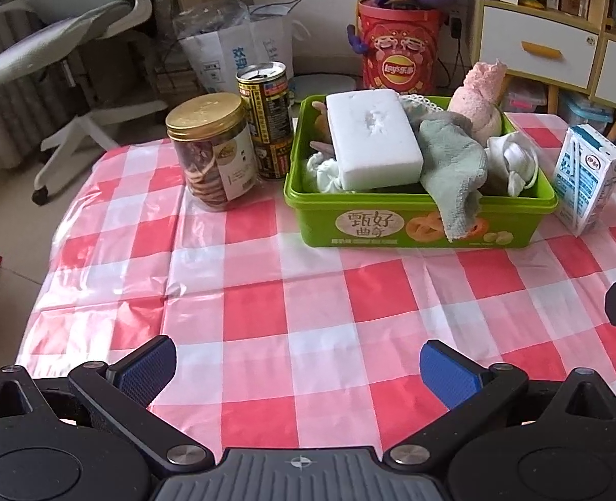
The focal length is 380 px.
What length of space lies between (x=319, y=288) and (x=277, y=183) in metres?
0.159

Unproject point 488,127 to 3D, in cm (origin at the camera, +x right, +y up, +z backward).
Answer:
(20.7, 14.1, -38.5)

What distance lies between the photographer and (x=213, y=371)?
285mm

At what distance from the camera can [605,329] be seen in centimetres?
26.3

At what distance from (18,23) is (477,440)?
1709mm

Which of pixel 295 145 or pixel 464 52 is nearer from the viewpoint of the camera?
pixel 295 145

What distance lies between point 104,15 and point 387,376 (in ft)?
3.670

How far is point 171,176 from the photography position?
0.471 metres

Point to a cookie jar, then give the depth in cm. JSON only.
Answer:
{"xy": [213, 152], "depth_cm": 36.2}

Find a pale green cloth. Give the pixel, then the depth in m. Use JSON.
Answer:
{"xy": [454, 167], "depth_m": 0.295}

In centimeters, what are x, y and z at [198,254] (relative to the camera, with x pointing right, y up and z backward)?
(-11.0, -0.3, -37.4)

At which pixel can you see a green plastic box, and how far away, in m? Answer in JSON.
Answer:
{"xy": [418, 223], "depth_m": 0.327}

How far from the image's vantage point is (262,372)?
282 millimetres

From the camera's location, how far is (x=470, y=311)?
297mm

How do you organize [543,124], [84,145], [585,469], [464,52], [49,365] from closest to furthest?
1. [585,469]
2. [49,365]
3. [543,124]
4. [464,52]
5. [84,145]

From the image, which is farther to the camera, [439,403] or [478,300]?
[478,300]

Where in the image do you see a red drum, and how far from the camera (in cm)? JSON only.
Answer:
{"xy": [398, 45], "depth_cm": 99.6}

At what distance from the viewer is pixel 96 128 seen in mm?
1062

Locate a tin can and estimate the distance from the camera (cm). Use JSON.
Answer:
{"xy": [266, 121], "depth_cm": 38.7}

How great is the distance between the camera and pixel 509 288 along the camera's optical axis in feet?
1.012

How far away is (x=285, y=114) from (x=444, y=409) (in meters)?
0.323

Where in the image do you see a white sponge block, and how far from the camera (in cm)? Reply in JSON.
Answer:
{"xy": [375, 139], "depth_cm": 31.1}

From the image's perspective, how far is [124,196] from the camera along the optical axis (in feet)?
1.496
